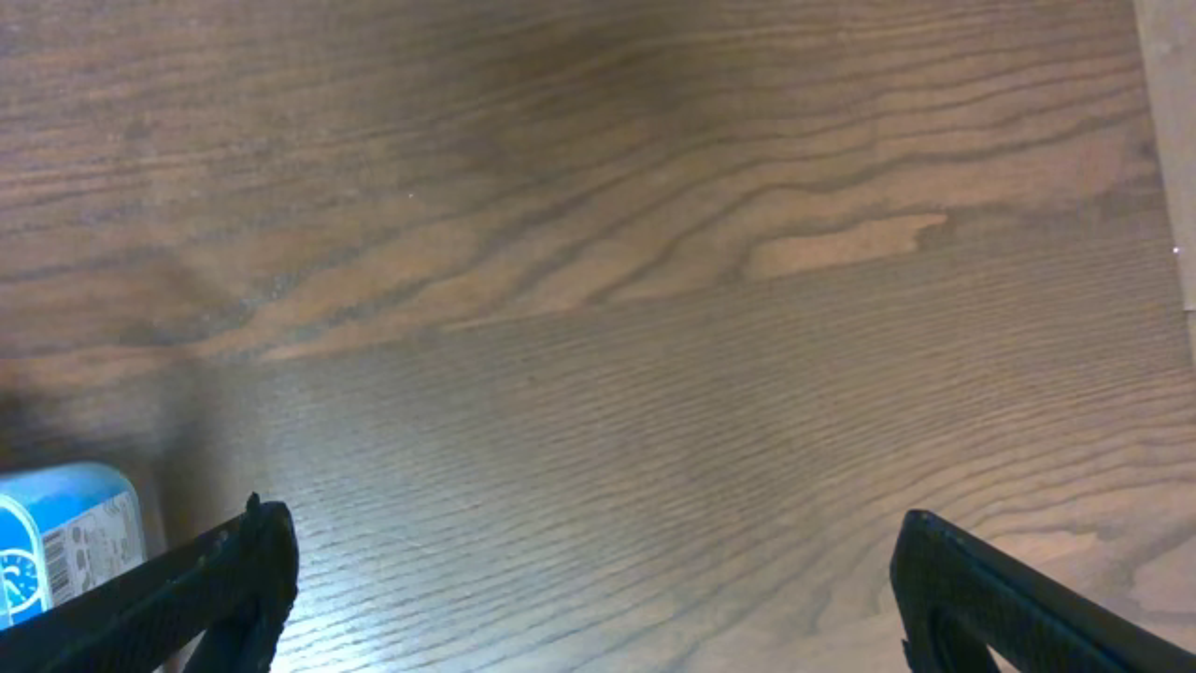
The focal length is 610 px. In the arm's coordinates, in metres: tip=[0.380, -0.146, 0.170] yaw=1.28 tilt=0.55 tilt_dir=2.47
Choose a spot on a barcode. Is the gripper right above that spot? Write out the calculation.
Barcode: pixel (56, 539)
Going straight down, the gripper lands at: (503, 442)
Error right in the image ~ -0.147 m
Error up in the image ~ -0.025 m
Image right, in the arm's axes = (cos(yaw), sin(yaw)) = (cos(1.28), sin(1.28)) = (0.287, 0.958)
Image up, in the arm's axes = (-sin(yaw), cos(yaw)) = (-0.958, 0.287)
Move = error right * image right + error up * image up = -0.147 * (0.287, 0.958) + (-0.025) * (-0.958, 0.287) = (-0.018, -0.148) m
New position = tip + move = (0.380, -0.146) + (-0.018, -0.148) = (0.362, -0.294) m
Length of the move = sqrt((-0.018)**2 + (-0.148)**2) = 0.149 m
Lined up (within 0.02 m)? 0.149 >= 0.02, so no
